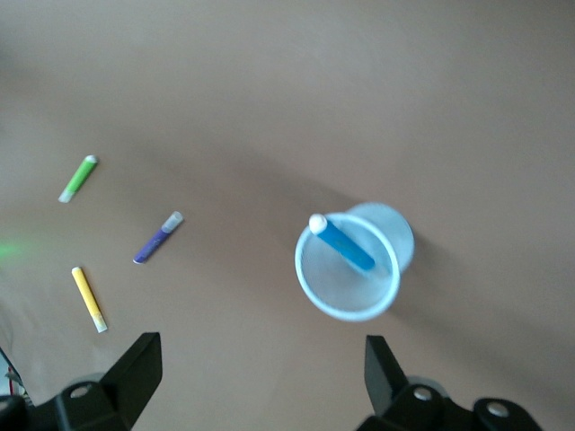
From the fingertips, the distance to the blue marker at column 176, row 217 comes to 373 millimeters.
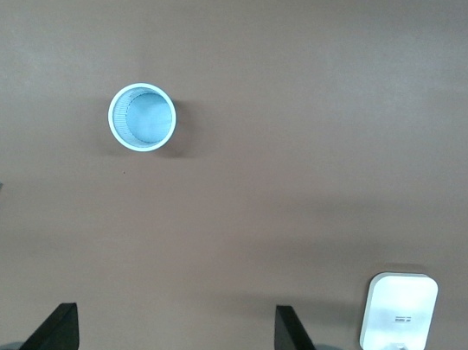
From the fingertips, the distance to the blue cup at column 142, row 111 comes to 424 millimeters.
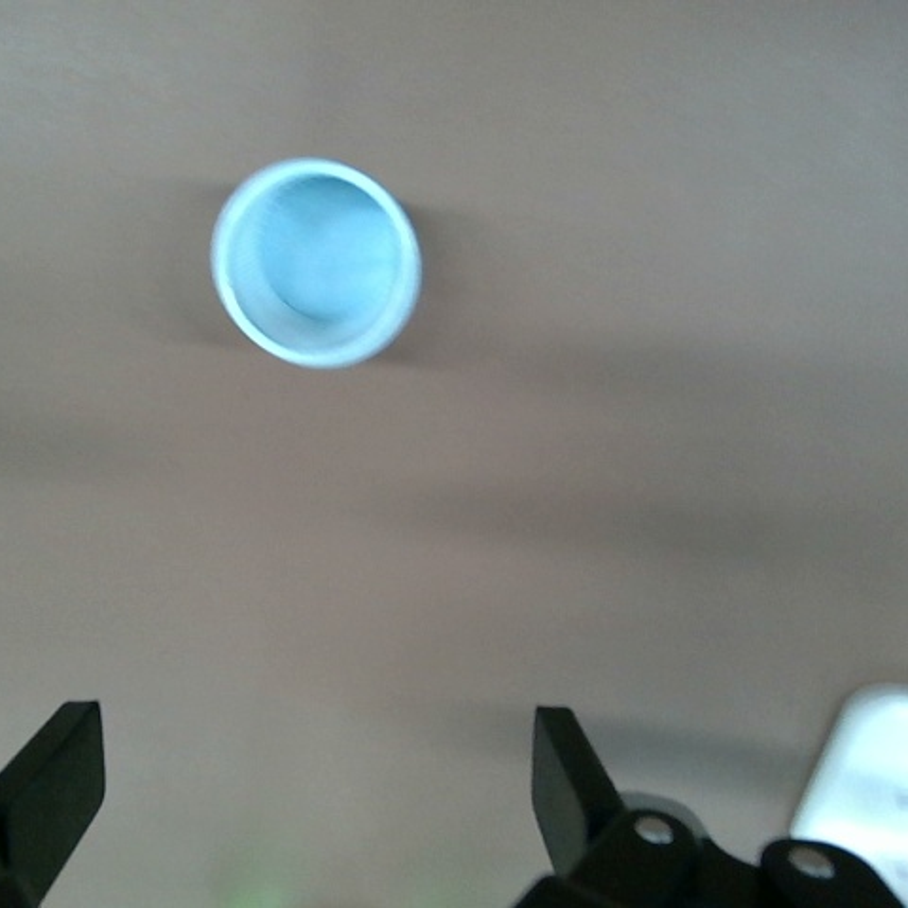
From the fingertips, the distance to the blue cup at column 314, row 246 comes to 310 millimeters.
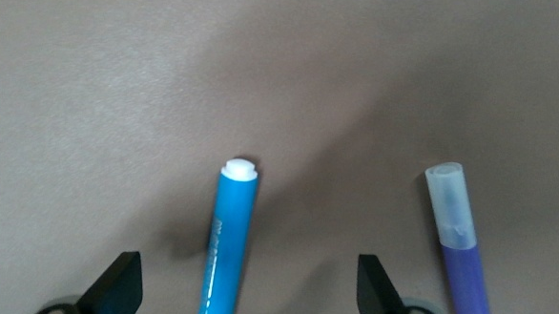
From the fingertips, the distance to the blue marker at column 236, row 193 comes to 34 millimeters.
